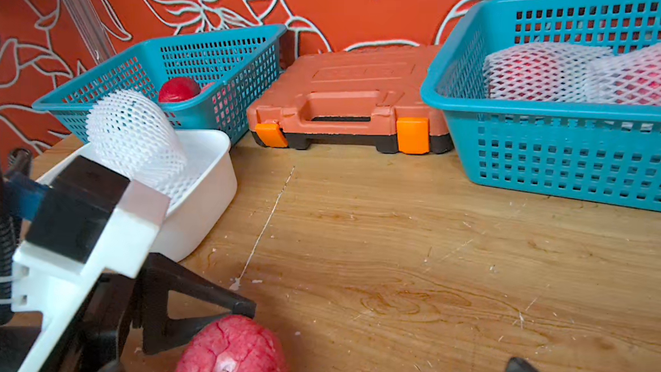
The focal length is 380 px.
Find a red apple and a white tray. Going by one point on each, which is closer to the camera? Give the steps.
Red apple: at (183, 85), depth ≈ 62.9 cm
White tray: at (202, 191), depth ≈ 39.2 cm
Depths: 39.2 < 62.9
Closer to the camera: white tray
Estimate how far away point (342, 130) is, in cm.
46.0
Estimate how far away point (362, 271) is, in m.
0.333
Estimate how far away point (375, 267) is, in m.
0.333
